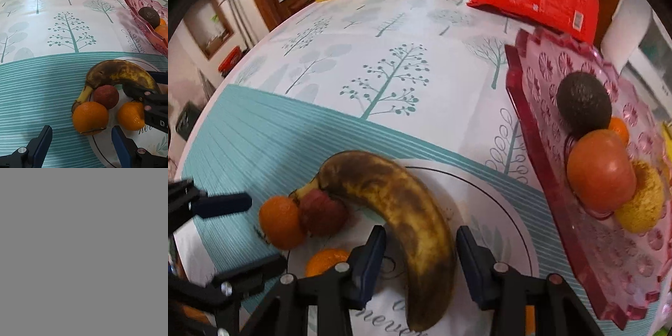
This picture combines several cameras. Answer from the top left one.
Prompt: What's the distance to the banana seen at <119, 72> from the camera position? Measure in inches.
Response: 5.7 in

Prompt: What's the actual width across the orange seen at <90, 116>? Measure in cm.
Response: 3.9 cm

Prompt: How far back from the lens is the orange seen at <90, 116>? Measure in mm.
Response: 115 mm

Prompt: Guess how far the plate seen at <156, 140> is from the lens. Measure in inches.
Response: 6.0 in

